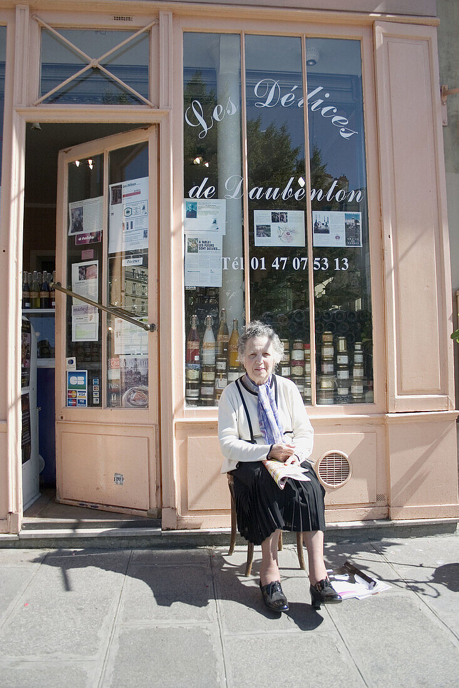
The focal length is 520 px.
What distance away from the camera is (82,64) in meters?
3.84

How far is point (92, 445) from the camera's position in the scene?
13.1 feet

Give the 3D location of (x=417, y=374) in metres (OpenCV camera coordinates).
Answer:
(1.39, 0.23, 3.83)

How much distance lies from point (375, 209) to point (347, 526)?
2.35 m

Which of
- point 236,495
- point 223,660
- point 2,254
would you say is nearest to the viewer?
point 223,660

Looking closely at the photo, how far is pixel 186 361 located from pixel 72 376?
1.02m

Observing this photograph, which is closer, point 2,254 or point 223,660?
point 223,660

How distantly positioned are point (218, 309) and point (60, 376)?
141cm

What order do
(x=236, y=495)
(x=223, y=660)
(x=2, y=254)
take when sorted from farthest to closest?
(x=2, y=254), (x=236, y=495), (x=223, y=660)

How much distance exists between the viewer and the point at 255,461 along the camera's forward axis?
294cm

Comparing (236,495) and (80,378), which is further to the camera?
(80,378)

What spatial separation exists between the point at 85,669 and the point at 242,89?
12.7ft

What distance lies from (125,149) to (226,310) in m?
1.50

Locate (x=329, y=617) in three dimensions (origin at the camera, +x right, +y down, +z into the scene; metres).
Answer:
(0.52, 1.42, 2.70)

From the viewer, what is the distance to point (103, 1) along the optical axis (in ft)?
12.2

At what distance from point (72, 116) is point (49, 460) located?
298cm

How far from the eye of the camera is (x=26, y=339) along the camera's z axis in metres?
4.20

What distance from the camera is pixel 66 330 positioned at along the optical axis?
4211 mm

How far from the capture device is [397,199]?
152 inches

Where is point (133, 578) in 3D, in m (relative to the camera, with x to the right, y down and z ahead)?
(-0.58, 1.42, 3.14)

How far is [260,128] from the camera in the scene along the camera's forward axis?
400cm

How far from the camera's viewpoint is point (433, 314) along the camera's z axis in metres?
3.86

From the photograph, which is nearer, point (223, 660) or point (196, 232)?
point (223, 660)
